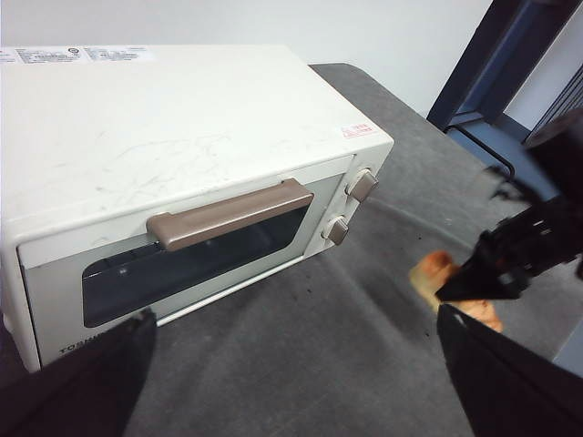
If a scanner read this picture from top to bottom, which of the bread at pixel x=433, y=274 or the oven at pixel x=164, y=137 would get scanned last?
The bread
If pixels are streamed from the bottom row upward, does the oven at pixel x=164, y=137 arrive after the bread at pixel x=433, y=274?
Yes
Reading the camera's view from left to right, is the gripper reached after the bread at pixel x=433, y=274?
No
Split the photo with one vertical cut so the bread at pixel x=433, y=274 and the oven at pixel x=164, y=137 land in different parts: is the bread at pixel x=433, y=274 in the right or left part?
Right
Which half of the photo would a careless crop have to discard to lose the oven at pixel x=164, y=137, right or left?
Left
